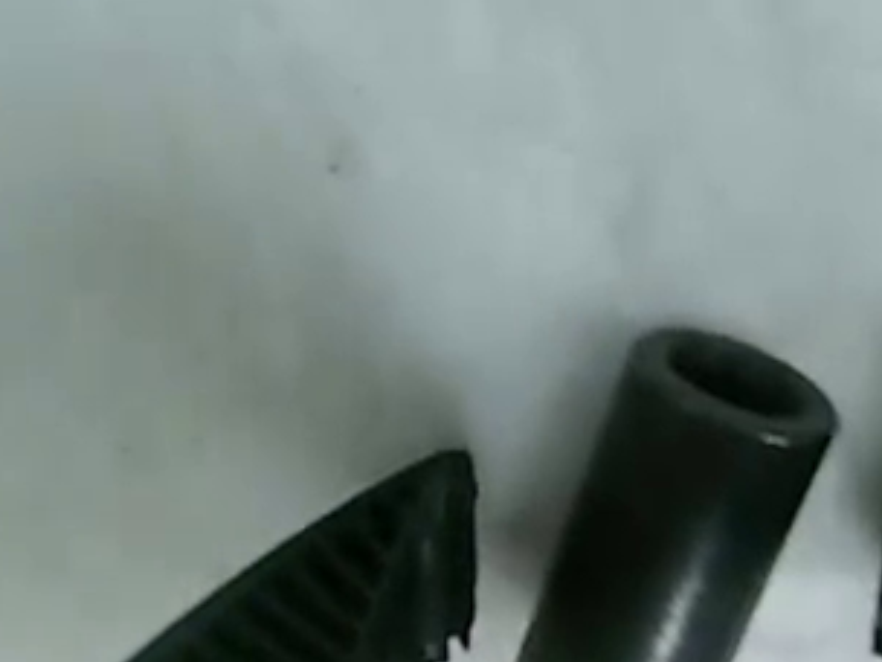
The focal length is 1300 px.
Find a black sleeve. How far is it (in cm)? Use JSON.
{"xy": [674, 605], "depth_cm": 11.5}
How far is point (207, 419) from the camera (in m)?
0.13
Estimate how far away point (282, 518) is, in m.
0.13
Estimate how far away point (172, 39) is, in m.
0.11
